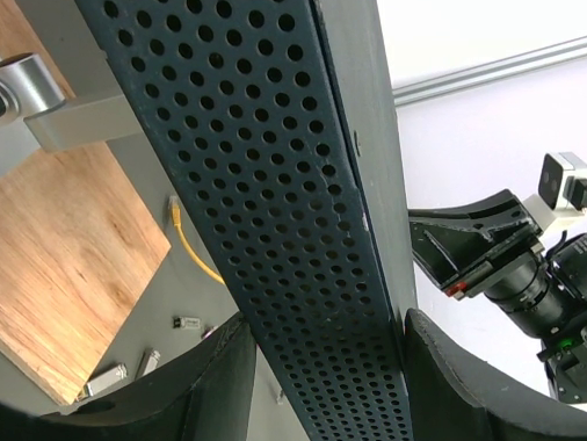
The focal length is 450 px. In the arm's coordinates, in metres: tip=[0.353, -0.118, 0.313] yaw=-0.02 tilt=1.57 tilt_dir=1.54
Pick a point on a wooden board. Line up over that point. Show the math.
Wooden board: pixel (58, 248)
Going straight down, the gripper lands: left of the picture
Gap right in the picture ≈ 0.068 m
Gap up in the picture ≈ 0.174 m
Picture right, in the arm's axes = (cos(yaw), sin(yaw)) = (cos(-0.02), sin(-0.02)) = (1.000, -0.020)
Picture up, in the arm's axes = (-sin(yaw), cos(yaw)) = (0.020, 1.000)
Move = gap right × picture right + gap up × picture up = 0.068 × (1.000, -0.020) + 0.174 × (0.020, 1.000) = (0.071, 0.173) m
Goal = tip + move = (0.353, -0.118) + (0.071, 0.173) = (0.424, 0.055) m
Distance to move = √(0.071² + 0.173²) = 0.187 m
Lined up to begin with (within 0.02 m)? 0.187 ≥ 0.02, so no
